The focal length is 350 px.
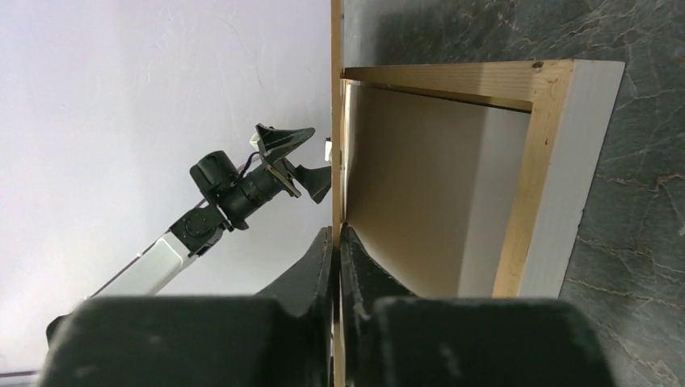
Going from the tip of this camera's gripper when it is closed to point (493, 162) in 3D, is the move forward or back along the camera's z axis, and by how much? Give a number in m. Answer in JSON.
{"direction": "forward", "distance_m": 0.027}

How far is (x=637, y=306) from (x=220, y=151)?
57.6cm

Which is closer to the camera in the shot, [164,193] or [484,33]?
[484,33]

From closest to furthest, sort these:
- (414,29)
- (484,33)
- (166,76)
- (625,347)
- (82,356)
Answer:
(82,356) < (625,347) < (484,33) < (414,29) < (166,76)

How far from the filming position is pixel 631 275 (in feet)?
0.38

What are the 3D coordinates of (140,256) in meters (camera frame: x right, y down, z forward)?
(-0.304, 0.095, 0.528)

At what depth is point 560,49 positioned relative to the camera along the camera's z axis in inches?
5.63

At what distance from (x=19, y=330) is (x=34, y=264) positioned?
0.558 ft

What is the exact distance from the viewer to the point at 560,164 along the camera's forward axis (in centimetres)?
12.3

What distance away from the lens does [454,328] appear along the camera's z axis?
0.106ft

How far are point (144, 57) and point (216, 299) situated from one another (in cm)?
76.3

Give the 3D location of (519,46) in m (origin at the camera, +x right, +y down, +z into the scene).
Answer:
(0.086, -0.072, 0.167)

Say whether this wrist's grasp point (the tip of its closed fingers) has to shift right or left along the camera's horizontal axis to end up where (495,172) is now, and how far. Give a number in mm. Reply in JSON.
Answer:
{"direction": "right", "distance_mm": 80}

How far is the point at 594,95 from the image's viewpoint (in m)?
0.11

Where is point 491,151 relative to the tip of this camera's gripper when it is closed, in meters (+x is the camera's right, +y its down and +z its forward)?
(0.078, -0.039, 0.028)

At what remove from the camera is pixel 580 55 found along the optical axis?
13.4 cm

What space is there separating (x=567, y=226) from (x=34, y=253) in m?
0.95

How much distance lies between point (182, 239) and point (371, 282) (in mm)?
520

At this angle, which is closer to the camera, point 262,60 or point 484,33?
point 484,33

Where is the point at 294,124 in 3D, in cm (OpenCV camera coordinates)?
(-9.7, -14.8, 73.5)

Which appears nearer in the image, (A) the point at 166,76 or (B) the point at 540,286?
(B) the point at 540,286

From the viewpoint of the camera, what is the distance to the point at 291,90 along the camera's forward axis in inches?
28.07

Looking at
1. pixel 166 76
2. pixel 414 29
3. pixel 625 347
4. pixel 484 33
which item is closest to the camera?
pixel 625 347

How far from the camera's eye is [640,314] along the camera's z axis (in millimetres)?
114

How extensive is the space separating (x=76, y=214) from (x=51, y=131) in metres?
0.17

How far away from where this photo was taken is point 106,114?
2.200 feet

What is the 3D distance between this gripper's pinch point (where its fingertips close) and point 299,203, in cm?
65.0
